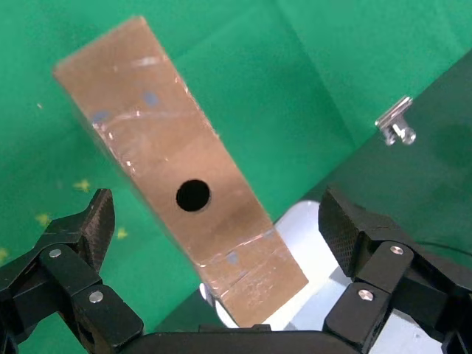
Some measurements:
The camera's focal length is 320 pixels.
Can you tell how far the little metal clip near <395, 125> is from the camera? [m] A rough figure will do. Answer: 0.51m
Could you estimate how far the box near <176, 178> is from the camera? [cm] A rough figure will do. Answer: 16cm
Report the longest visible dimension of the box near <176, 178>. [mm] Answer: 172mm
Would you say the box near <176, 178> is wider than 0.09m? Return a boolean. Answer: false
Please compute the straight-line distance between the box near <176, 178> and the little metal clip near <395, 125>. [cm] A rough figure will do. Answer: 49cm
